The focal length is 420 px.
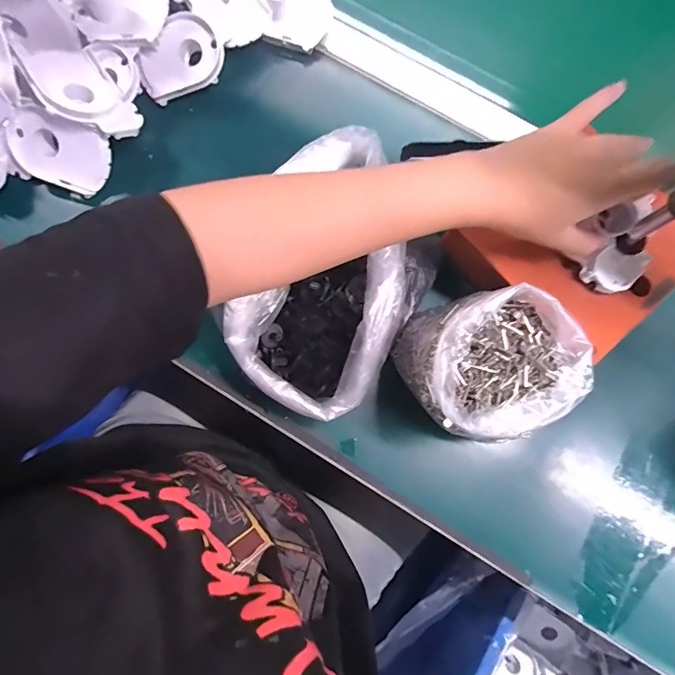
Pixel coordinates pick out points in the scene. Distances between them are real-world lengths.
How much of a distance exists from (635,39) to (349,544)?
175.2cm

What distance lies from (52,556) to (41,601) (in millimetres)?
16

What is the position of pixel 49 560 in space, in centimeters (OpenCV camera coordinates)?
(-12.2, 9.4, 17.8)

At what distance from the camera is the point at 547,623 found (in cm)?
62.9

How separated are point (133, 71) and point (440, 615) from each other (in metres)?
0.707

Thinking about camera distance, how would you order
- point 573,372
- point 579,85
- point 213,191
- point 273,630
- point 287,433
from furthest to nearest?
point 579,85 → point 287,433 → point 573,372 → point 213,191 → point 273,630

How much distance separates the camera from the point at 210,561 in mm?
232

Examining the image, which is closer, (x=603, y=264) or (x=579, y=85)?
(x=603, y=264)

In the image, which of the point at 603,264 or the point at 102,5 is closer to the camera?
the point at 603,264

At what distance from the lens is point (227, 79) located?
420mm

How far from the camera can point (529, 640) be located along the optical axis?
630mm

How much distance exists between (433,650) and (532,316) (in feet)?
1.495

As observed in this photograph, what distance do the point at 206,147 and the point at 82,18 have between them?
14.7 centimetres

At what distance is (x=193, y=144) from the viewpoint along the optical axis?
446 mm

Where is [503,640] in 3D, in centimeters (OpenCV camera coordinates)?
(18.3, 33.5, 48.3)

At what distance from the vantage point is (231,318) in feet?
1.084

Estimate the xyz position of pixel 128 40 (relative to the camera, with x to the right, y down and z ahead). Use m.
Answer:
(-0.193, -0.274, 0.380)

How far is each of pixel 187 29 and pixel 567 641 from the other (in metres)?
0.895

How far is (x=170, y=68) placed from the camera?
408 mm

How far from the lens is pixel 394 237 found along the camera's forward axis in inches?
10.76

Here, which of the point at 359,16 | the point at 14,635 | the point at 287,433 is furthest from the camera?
the point at 359,16

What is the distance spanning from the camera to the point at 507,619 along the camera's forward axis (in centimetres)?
48.9

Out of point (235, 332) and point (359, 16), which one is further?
point (359, 16)
